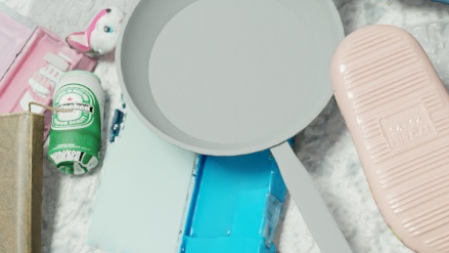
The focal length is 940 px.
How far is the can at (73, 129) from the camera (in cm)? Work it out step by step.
Edge pixels: (82, 70), (73, 175)
True span ≈ 10.8 cm
Span in the image = √((82 − 73)² + (175 − 70)²) = 105 px
Depth = focal length × true span / span in the image = 940 × 10.8 / 105 = 96.7 cm
